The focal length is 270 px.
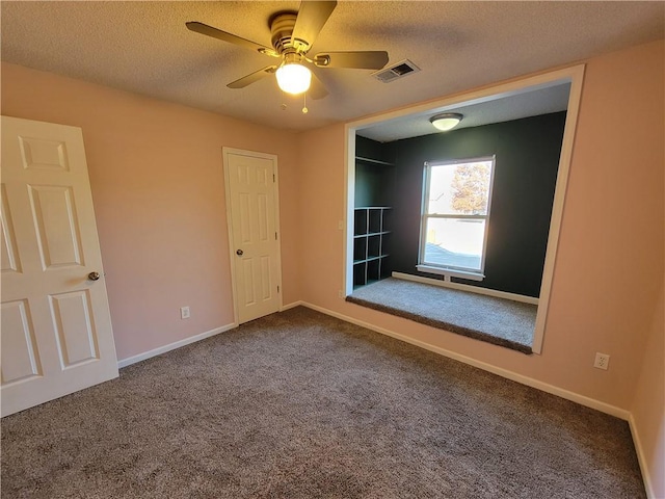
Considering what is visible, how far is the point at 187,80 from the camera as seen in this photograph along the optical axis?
2.04 m

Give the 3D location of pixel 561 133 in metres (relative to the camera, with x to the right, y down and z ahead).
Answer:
(2.60, -1.31, 3.06)

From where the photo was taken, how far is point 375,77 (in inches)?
78.9

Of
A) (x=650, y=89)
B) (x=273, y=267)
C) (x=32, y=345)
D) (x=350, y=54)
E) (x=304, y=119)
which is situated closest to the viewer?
(x=350, y=54)

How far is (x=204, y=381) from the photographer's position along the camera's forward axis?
2.24 meters

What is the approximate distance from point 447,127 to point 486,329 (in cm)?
223

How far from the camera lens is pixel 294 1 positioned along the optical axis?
1265 mm

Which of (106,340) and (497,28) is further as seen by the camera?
(106,340)

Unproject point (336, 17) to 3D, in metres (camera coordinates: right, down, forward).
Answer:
(0.02, -1.19, 1.38)

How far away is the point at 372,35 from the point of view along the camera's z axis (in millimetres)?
1532

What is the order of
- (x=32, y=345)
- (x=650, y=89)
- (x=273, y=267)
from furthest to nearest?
(x=273, y=267), (x=32, y=345), (x=650, y=89)

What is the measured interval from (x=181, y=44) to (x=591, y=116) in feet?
8.59

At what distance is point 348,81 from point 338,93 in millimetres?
225

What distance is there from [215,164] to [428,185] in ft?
9.84

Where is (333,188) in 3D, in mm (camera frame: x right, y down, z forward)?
(6, -743, 3305)

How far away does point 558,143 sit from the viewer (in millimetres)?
3066

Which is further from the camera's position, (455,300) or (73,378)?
(455,300)

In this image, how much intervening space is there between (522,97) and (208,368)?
3.87m

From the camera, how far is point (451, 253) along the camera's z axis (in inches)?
159

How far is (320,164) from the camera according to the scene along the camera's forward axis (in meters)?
3.39

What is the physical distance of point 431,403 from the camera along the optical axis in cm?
200

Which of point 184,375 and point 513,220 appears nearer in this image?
point 184,375

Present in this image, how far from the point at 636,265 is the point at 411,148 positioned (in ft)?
10.1
